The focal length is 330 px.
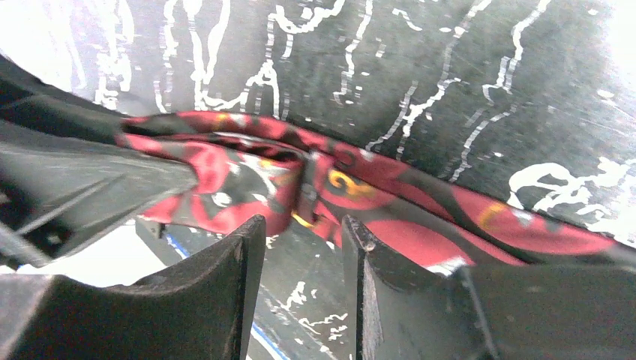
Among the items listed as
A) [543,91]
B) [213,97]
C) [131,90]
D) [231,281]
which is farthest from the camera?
[131,90]

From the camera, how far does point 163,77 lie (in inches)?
9.99

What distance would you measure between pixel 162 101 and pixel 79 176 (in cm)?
13.8

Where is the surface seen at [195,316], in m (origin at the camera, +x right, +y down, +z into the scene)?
(-0.024, 0.026, 0.064)

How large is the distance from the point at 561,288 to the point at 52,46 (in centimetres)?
47.9

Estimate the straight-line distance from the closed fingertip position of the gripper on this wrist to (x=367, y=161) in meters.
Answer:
0.048

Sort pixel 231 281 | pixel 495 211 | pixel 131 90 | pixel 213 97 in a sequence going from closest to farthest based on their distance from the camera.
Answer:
pixel 231 281, pixel 495 211, pixel 213 97, pixel 131 90

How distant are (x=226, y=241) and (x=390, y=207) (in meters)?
0.086

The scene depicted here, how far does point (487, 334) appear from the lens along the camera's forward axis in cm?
3.1

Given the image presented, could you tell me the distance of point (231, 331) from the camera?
0.090 meters

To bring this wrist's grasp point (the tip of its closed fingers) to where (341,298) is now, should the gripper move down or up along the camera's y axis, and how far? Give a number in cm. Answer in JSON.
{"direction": "down", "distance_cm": 6.4}

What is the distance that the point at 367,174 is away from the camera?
0.560 feet

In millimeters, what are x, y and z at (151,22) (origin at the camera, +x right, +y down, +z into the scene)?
(-123, -119, 237)

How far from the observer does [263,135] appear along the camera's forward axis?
18.9 cm

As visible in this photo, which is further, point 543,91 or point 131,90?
point 131,90

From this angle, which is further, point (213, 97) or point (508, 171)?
point (213, 97)

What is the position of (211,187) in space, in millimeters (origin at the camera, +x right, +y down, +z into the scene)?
(-56, 2, 171)

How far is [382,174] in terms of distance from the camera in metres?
0.166

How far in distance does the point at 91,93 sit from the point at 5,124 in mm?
246

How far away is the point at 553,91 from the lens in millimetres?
117

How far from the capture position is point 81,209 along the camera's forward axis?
0.157 m

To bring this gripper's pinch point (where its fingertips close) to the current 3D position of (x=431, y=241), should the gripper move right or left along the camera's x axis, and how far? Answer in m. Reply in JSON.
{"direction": "right", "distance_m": 0.062}

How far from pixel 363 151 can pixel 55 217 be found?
153 mm

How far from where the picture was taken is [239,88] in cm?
21.0

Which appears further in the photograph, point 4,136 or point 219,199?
point 219,199

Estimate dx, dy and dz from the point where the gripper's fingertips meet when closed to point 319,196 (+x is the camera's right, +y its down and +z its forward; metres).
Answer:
(0.008, -0.010, 0.034)

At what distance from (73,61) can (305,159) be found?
319 mm
